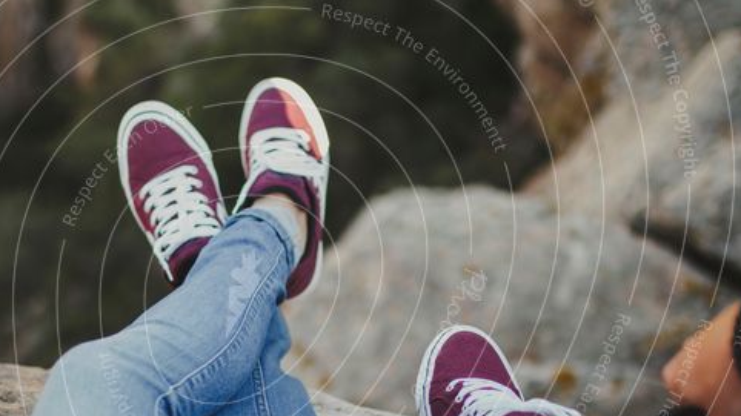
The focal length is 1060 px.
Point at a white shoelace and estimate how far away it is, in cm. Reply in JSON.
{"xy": [500, 404], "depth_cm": 90.1}
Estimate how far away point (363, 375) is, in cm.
121.1
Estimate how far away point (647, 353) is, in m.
1.215
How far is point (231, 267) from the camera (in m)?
0.934
